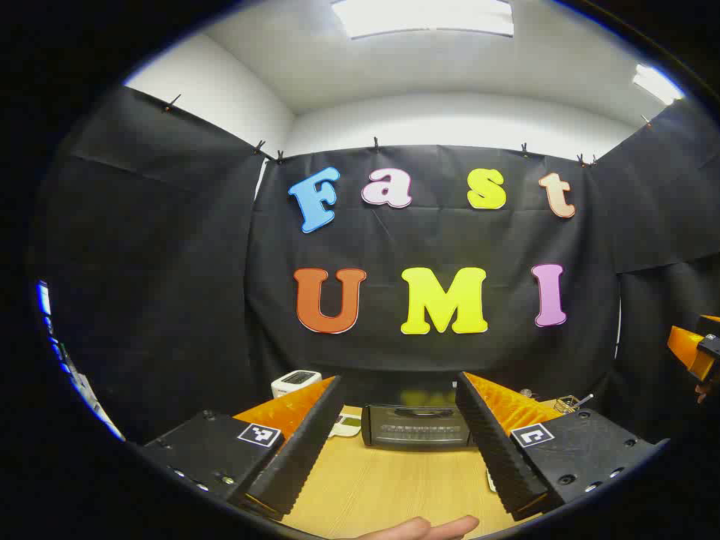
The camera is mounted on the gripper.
> Find the distance between the surface at [409, 415] and the camera. Use millimeters.
approximately 460 mm
> Along the viewing direction, how far away is the surface at [581, 241] in millimeters?
approximately 674 mm
> I'd like the distance from the camera to the surface at [256, 188]. Use millimeters.
approximately 1059 mm
> depth of the surface at [407, 360]
Use millimeters.
approximately 837 mm
> how far between the surface at [256, 188] and the surface at [409, 415]
Use millimeters.
approximately 1213 mm
